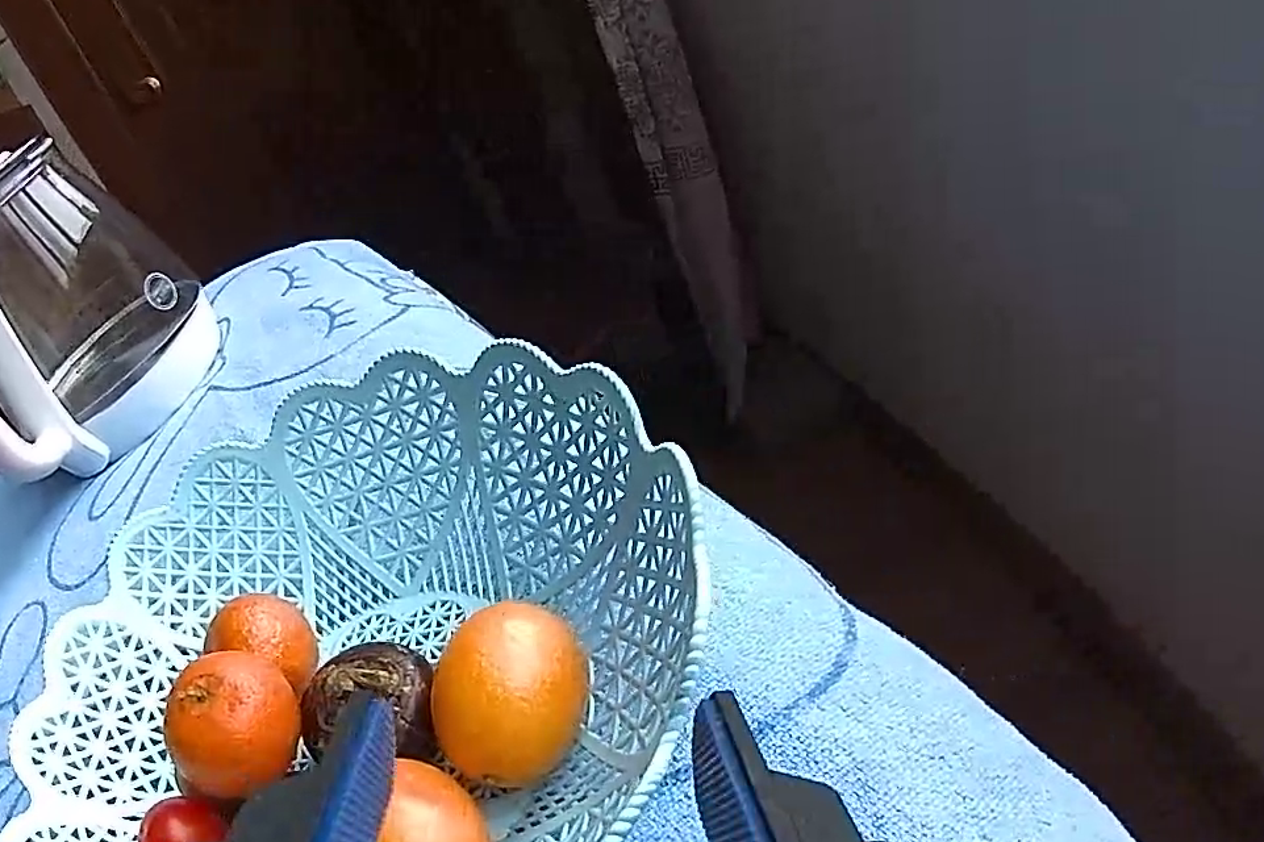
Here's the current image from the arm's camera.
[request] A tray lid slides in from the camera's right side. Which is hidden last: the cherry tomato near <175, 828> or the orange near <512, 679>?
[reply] the cherry tomato
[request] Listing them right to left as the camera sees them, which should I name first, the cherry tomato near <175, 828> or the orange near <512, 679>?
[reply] the orange
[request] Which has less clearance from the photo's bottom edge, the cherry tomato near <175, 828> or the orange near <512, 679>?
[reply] the cherry tomato
